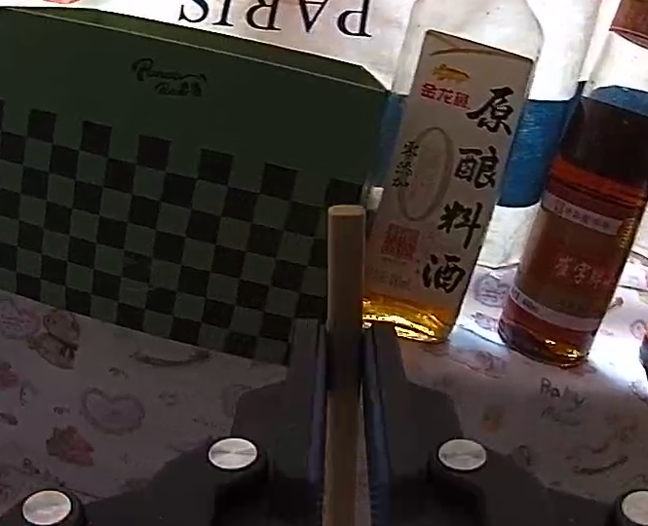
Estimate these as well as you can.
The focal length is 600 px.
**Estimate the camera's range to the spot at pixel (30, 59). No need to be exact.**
0.22 meters

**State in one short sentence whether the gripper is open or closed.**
The gripper is closed on an object.

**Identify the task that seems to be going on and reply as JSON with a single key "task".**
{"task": "holding or moving a thin wooden stick with the gripper"}

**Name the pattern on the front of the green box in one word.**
Checkered

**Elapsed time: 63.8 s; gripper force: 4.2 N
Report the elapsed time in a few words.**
63.8 s elapsed

